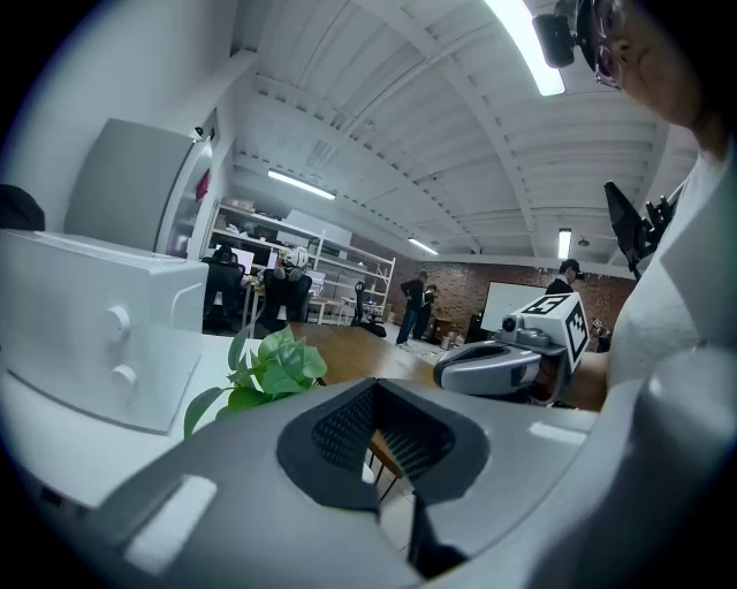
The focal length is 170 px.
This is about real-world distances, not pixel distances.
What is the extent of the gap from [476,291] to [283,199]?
4.983 m

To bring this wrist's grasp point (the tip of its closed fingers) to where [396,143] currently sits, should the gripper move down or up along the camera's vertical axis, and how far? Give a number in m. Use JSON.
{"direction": "up", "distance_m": 1.957}

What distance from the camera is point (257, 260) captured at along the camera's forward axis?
113.09 inches

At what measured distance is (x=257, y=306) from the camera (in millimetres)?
2115

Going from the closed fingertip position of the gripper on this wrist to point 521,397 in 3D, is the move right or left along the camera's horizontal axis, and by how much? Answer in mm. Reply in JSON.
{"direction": "right", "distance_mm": 156}

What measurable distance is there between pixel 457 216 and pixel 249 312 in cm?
415.3

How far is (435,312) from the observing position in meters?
4.898

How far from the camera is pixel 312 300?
2.330 metres

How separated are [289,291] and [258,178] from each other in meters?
2.804

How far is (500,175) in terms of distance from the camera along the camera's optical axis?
174.4 cm

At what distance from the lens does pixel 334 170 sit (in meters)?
2.645

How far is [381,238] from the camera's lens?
15.571 ft

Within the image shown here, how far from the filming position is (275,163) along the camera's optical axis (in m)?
2.547

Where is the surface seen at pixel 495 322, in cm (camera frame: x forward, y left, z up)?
(264.1, -210.9, -50.1)

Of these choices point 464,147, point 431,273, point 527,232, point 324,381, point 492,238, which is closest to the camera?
point 324,381

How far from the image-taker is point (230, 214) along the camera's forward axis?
2410 mm

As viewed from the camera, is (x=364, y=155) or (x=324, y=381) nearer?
(x=324, y=381)

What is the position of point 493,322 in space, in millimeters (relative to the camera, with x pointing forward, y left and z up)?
(2667, -2079, -504)

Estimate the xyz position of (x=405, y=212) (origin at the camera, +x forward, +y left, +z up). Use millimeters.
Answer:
(3631, -717, 1815)

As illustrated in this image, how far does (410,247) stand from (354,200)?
7.847 feet

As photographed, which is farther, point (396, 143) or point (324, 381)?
point (396, 143)

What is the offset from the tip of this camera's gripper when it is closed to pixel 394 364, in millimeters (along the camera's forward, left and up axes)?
(684, -91, -283)

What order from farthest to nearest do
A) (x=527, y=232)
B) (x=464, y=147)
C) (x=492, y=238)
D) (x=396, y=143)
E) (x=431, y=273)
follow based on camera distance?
(x=431, y=273) > (x=492, y=238) > (x=527, y=232) > (x=396, y=143) > (x=464, y=147)

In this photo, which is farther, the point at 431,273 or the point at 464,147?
the point at 431,273

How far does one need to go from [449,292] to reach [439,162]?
11.412 feet

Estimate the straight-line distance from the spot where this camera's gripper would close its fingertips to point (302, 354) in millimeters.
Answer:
173

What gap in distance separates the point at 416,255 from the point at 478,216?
8.676 feet
